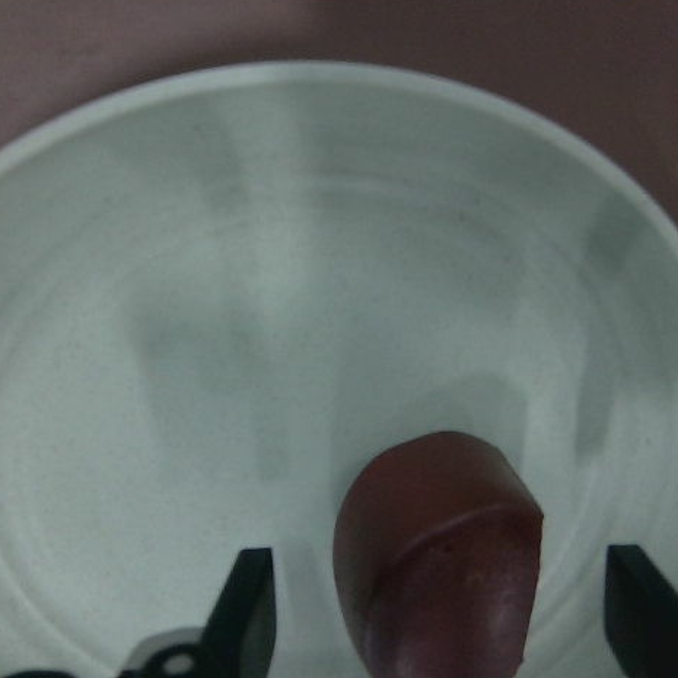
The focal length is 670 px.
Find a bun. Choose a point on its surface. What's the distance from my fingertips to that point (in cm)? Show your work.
Where the fingertips would meet: pixel (436, 574), depth ≈ 16.0 cm
Bun: pixel (439, 556), depth ≈ 13.8 cm
Forward = object depth − fingertip depth = 13.8 − 16.0 = -2.2 cm
Right of the fingertips ≈ -0.1 cm
Down from the fingertips ≈ -1.2 cm
Straight-line distance = √(forward² + right² + down²) = √((-2.2)² + (-0.1)² + (-1.2)²) = 2.5 cm
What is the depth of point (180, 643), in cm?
11.1
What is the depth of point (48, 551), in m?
0.163
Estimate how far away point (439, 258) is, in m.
0.152
